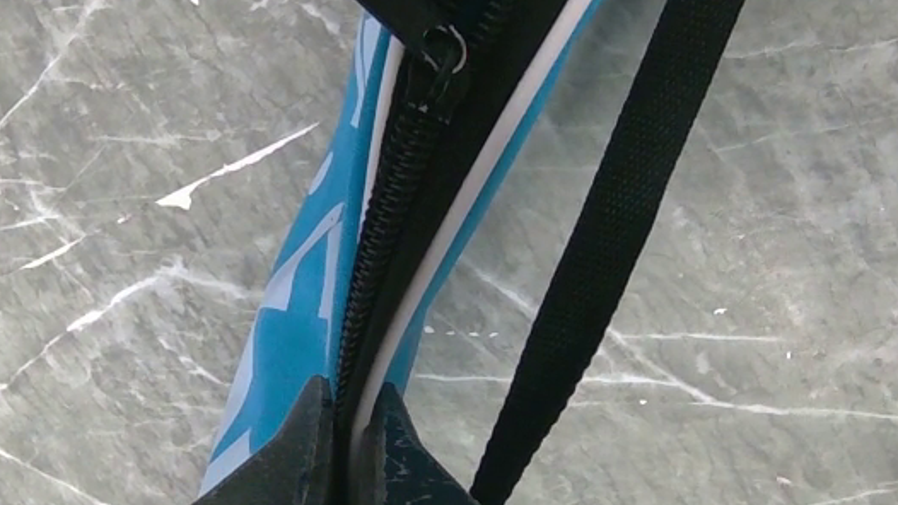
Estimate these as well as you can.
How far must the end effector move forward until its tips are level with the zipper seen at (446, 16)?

The zipper seen at (446, 16) is 15 millimetres ahead.

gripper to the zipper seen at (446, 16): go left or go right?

Easy: right.

